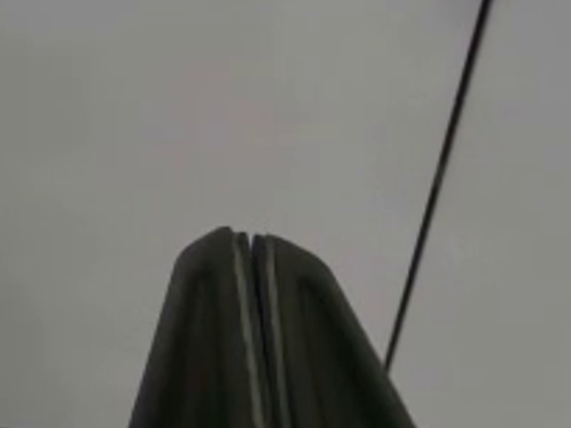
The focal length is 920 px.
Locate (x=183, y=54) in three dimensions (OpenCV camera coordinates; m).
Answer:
(-0.049, -0.075, 0.437)

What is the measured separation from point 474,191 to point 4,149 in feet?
0.827

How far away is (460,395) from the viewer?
62.4cm

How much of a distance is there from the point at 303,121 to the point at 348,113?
22mm

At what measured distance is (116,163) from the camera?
0.492m

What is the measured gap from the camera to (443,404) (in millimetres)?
634

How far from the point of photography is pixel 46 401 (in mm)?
686

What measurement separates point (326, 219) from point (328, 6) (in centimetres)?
13.4

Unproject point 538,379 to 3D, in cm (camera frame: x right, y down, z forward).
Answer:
(16.0, 10.7, 60.2)

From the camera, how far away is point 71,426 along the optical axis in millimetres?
708

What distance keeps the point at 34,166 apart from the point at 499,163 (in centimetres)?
24.6

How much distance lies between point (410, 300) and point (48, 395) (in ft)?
0.963

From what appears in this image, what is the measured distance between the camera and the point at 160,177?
1.633ft

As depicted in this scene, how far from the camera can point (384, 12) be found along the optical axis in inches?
16.26

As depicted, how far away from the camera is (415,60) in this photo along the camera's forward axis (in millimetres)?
429

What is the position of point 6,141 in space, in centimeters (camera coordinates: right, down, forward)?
(-15.2, -4.0, 48.9)

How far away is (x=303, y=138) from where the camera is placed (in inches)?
18.43
